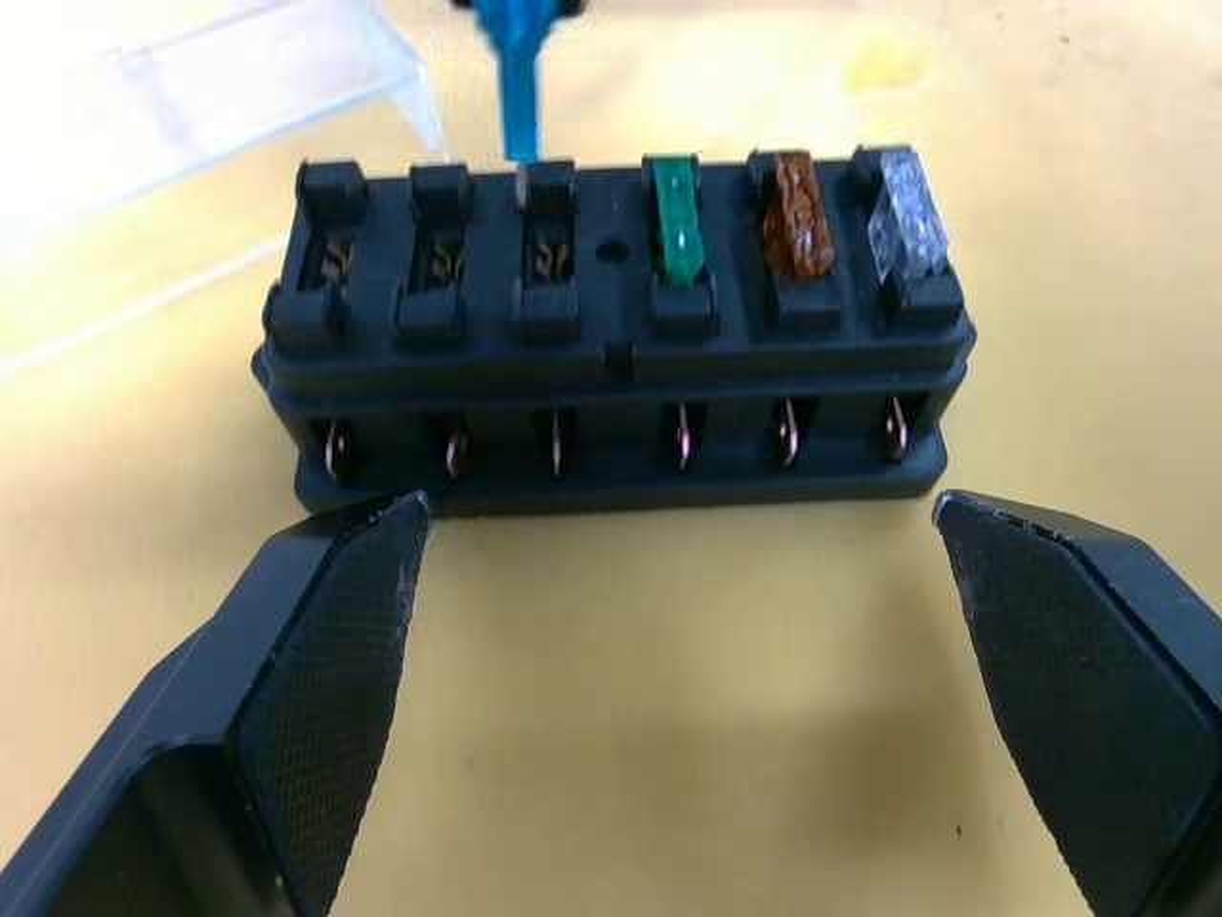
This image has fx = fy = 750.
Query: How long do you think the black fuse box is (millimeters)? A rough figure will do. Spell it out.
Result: ninety-one millimetres
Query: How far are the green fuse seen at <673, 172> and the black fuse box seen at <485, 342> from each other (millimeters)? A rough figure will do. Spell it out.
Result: thirty-five millimetres
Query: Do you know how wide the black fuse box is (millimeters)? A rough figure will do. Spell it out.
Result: fifty millimetres
